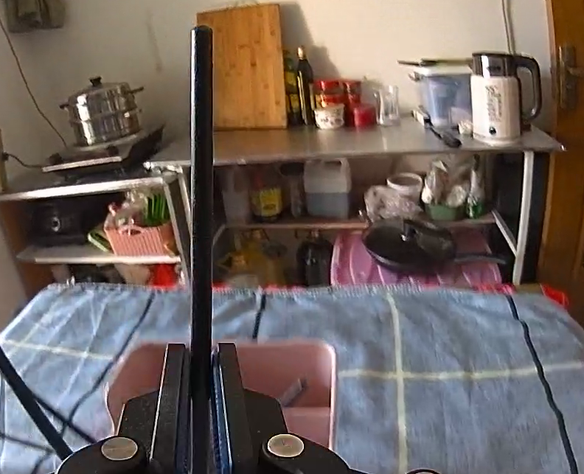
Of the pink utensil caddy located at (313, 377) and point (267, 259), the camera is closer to the pink utensil caddy located at (313, 377).
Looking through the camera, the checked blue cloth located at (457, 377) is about 0.44 meters away.
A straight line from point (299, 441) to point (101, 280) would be 1.73 meters long.
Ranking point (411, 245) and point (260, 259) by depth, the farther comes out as point (260, 259).
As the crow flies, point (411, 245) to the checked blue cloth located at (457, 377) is 0.94 meters.
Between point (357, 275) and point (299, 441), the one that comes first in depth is point (299, 441).
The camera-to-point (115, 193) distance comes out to 1.47 meters.
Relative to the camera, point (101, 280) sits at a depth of 1.64 meters.
